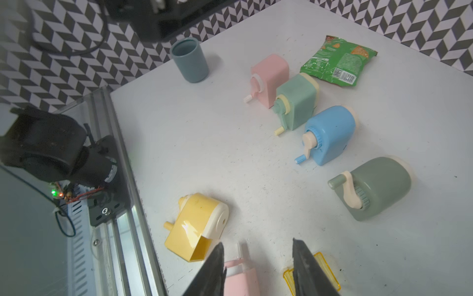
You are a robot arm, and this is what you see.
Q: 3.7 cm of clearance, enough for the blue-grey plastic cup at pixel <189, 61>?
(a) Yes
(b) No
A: b
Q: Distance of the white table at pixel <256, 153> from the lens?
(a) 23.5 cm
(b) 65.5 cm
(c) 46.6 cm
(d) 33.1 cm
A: d
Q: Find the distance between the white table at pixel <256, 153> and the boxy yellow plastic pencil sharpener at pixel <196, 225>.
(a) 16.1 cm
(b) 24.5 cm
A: a
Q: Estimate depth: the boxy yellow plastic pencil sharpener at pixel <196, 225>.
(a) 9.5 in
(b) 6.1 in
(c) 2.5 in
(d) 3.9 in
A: a
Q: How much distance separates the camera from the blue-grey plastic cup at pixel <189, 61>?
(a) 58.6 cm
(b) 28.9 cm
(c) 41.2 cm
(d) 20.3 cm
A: c
